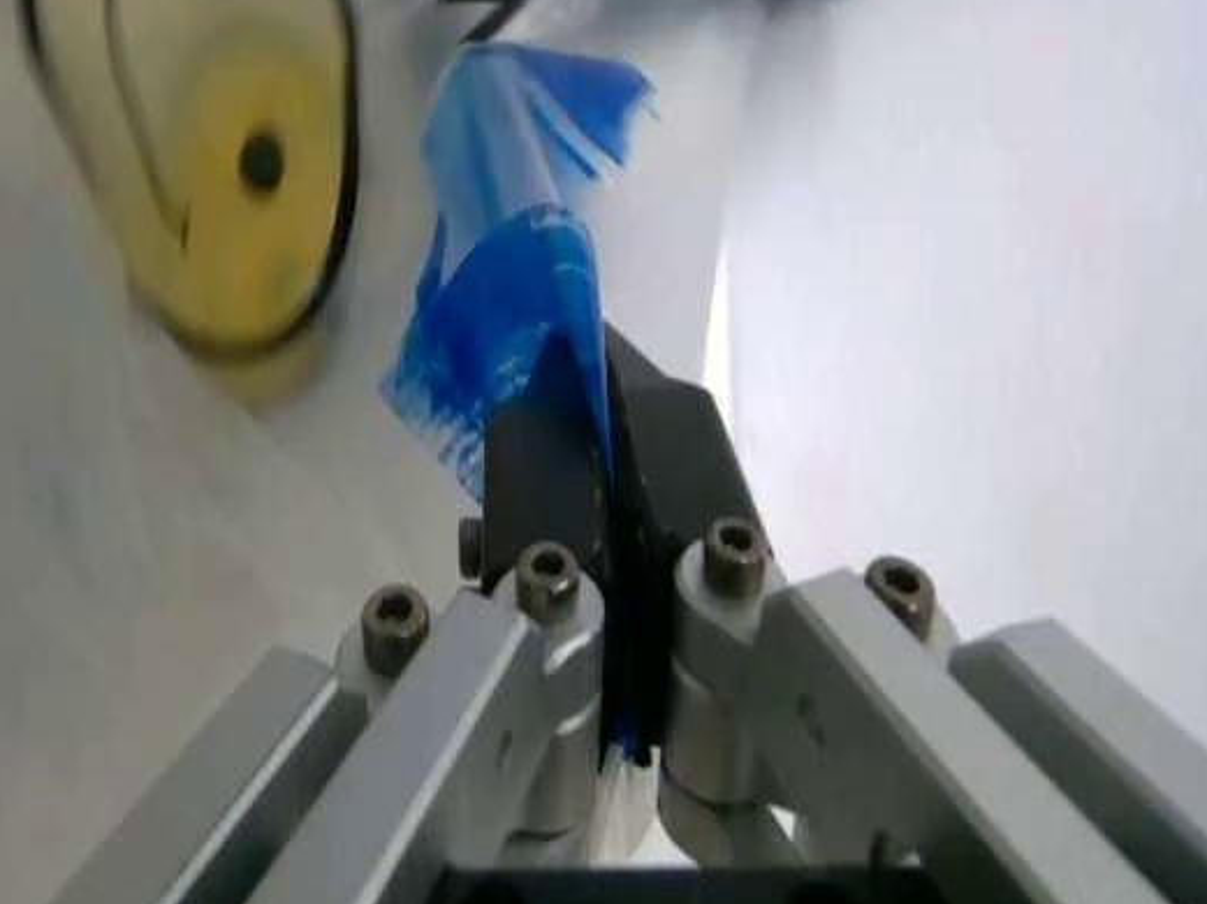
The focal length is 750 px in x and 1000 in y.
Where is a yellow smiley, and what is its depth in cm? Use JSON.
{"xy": [184, 5], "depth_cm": 29.1}
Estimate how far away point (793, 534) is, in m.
0.271
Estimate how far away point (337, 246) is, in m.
0.263
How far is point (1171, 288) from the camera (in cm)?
25.7
